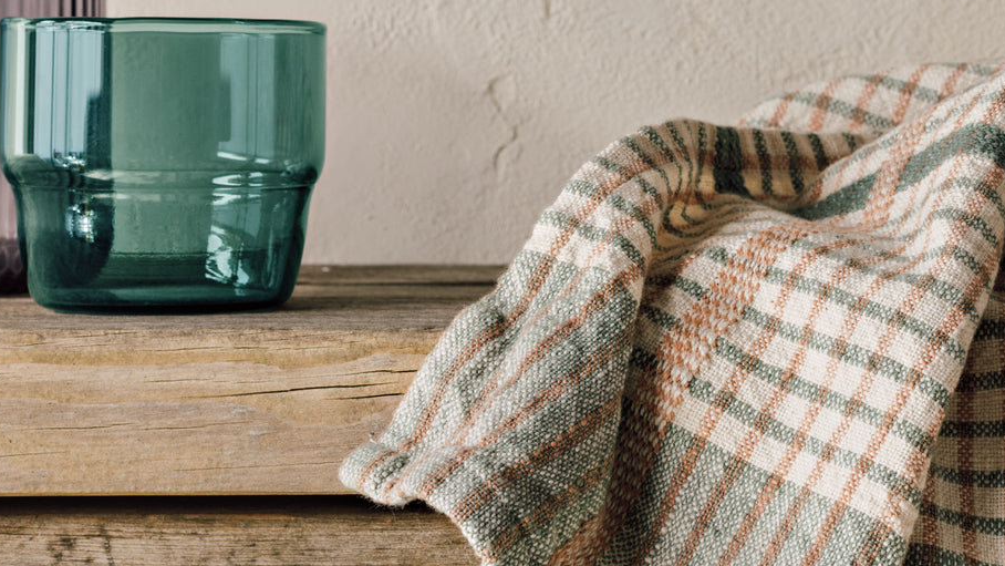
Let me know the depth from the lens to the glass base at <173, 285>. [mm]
about 446 mm
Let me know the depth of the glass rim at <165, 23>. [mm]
about 436 mm
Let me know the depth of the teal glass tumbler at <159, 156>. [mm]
about 443 mm
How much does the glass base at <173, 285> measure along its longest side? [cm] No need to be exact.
about 7 cm
